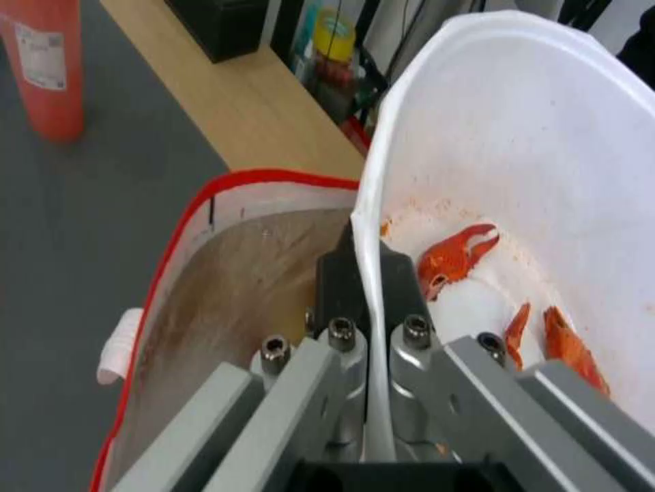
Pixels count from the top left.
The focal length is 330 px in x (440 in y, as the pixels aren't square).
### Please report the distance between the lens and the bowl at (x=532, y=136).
About 18.5 centimeters.

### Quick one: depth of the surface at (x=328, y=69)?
About 94.3 centimeters.

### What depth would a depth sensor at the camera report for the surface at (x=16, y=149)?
About 41.4 centimeters.

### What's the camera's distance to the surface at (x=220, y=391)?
About 7.3 centimeters.

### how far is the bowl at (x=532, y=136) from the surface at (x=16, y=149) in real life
About 55.7 centimeters.

